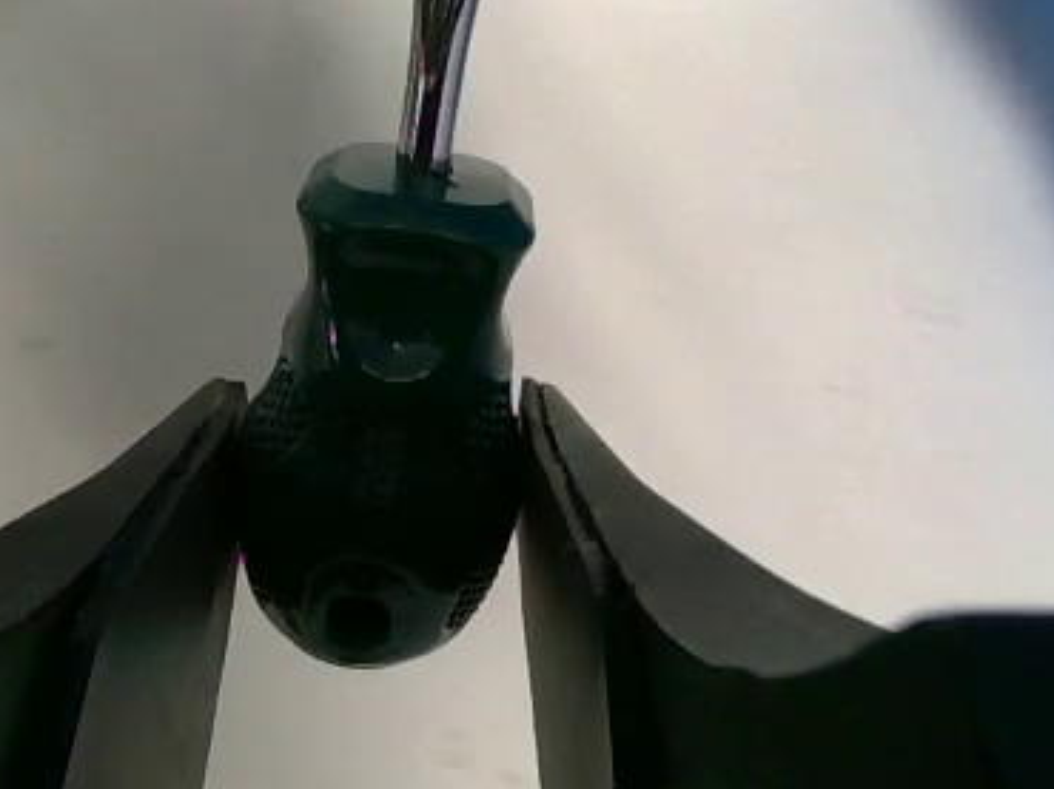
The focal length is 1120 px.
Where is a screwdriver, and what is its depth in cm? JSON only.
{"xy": [383, 454], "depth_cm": 12.3}
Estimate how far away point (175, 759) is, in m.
0.101
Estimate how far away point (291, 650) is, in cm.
25.5
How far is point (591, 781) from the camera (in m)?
0.079
